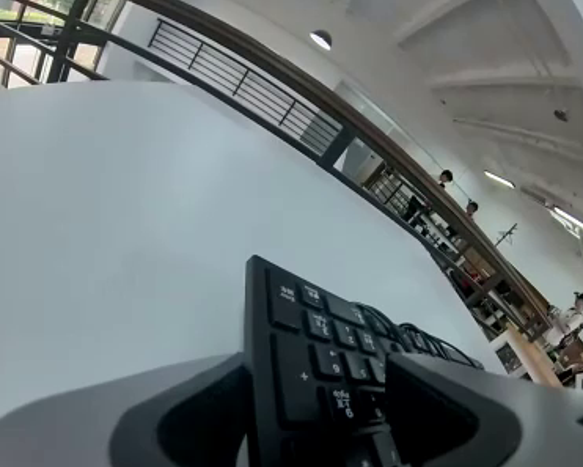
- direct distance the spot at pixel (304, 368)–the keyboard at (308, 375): 0.004 metres
